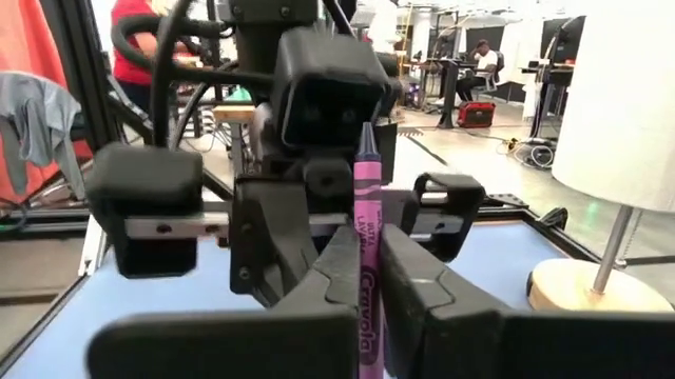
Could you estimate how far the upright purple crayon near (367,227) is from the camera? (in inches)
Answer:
3.9 in
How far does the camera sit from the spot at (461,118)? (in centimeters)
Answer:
492.8 cm
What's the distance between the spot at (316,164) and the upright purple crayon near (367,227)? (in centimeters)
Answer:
7.3 cm
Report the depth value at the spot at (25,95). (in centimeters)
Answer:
184.0 cm
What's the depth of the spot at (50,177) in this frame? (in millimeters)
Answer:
2556 mm
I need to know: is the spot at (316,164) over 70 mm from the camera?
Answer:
yes
